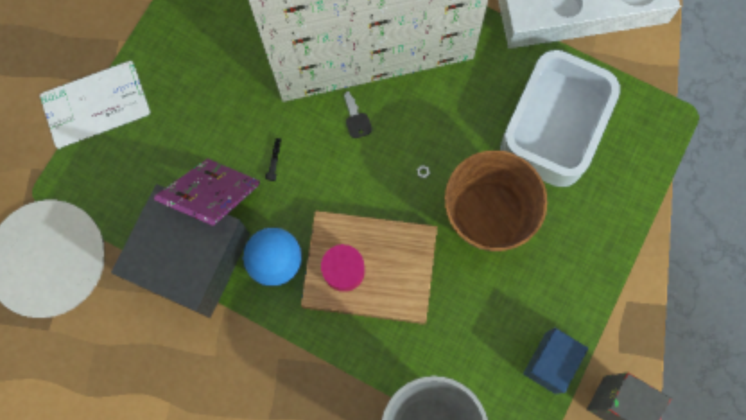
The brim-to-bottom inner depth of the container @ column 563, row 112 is 33 mm.
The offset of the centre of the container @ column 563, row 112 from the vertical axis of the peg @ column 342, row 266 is 224 mm.
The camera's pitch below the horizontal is 79°.
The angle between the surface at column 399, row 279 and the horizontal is 0°.
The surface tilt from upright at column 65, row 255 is 90°.
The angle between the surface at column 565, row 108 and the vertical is 90°.
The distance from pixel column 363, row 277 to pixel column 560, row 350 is 165 mm.
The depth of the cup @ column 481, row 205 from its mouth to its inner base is 62 mm.
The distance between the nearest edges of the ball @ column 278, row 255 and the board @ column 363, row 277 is 6 mm.
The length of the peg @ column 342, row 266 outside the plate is 27 mm.
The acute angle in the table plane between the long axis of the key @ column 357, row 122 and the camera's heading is 14°.
